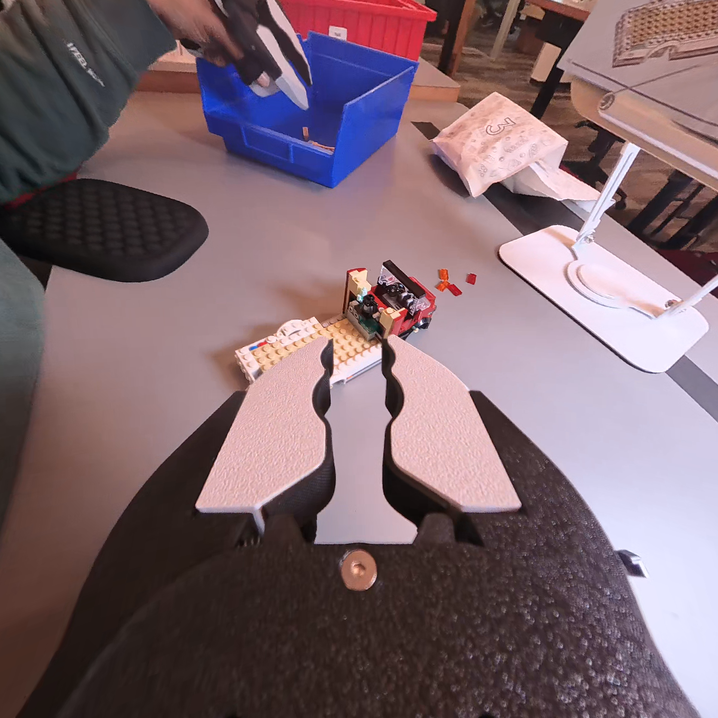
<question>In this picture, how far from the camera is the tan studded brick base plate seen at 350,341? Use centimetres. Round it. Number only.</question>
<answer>26</answer>
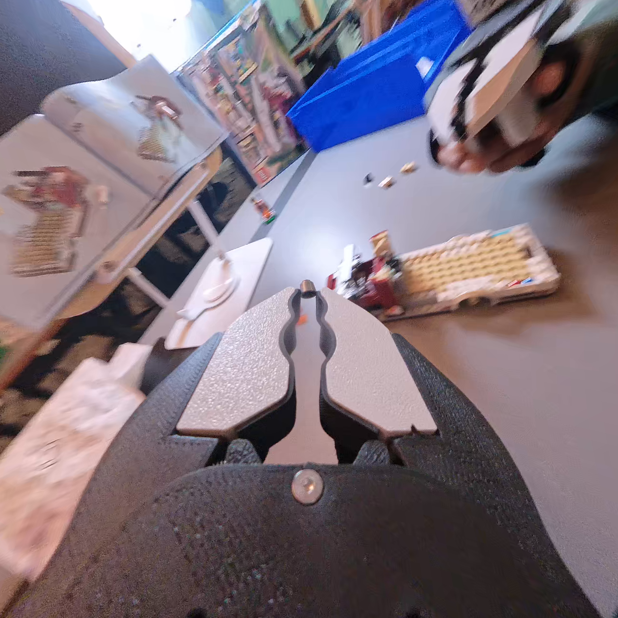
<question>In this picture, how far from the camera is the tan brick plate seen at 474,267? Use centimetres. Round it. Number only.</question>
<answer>22</answer>
